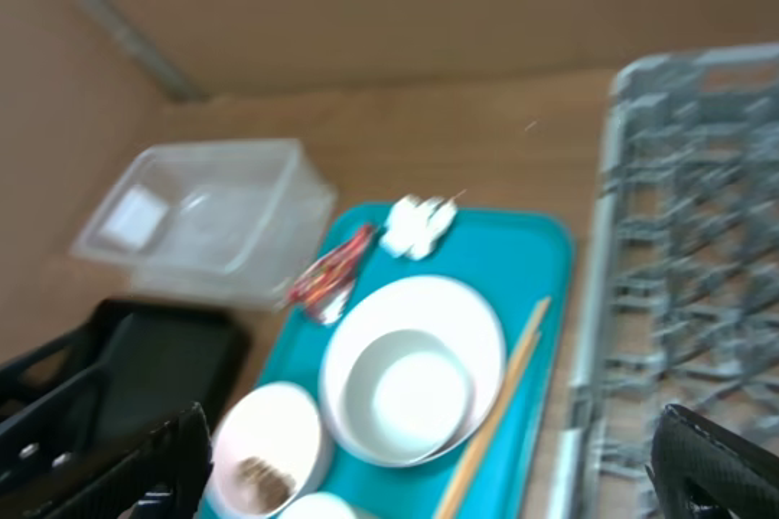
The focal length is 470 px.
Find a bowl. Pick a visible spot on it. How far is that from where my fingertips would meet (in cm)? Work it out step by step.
Where the fingertips would meet: at (427, 429), depth ~ 9.5 cm
Bowl: at (408, 388), depth ~ 45.9 cm
Forward = object depth - fingertip depth = 45.9 - 9.5 = 36.4 cm
Right of the fingertips ~ -1.9 cm
Down from the fingertips ~ 9.3 cm
Distance = sqrt(forward**2 + right**2 + down**2) = sqrt(36.4**2 + (-1.9)**2 + 9.3**2) = 37.6 cm
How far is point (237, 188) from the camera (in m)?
0.72
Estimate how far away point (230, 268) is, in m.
0.50
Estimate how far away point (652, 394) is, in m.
0.37
